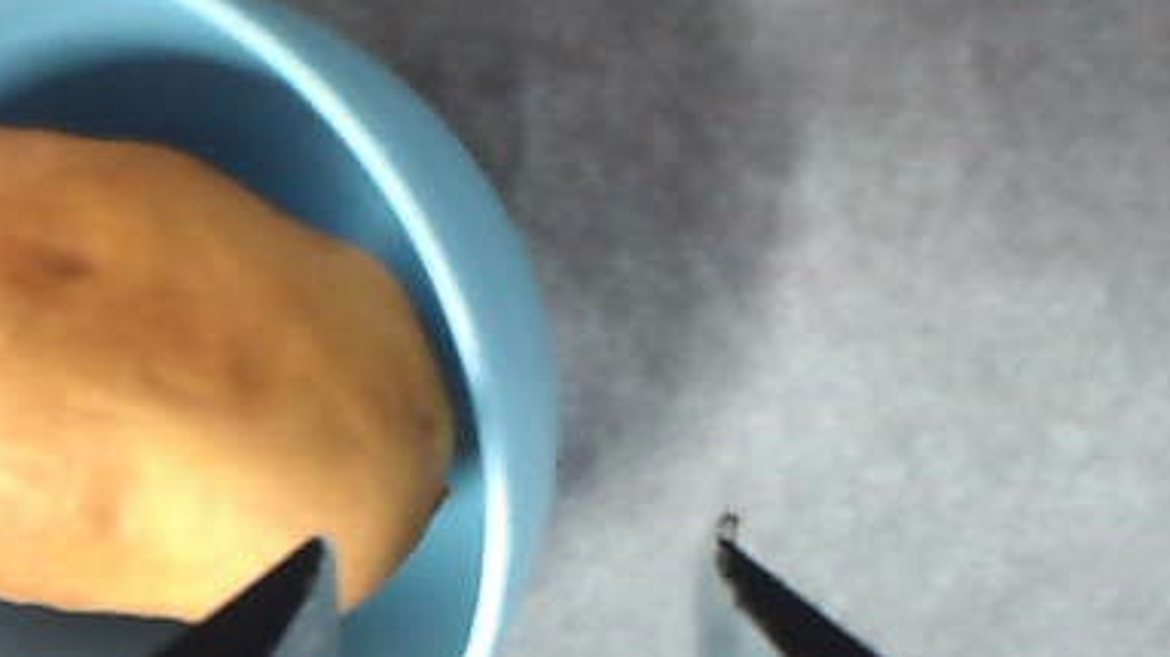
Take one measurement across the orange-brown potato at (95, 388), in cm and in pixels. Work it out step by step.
Real size ≈ 6.0 cm
Edge pixels: (67, 607), (127, 143)
Apparent size = √((127 − 67)² + (607 − 143)²) = 468 px
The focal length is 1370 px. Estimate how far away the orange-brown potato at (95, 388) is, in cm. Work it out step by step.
Depth = focal length × real size ÷ apparent size = 1370 × 6.0 ÷ 468 = 17.6 cm
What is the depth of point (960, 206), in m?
0.18
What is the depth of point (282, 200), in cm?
20.9
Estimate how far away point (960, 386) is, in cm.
18.4
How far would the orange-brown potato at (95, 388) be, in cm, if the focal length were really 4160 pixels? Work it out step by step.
Depth = focal length × real size ÷ apparent size = 4160 × 6.0 ÷ 468 = 53.3 cm
